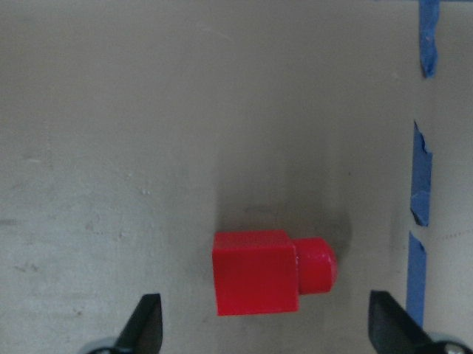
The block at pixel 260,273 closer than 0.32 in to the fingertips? nope
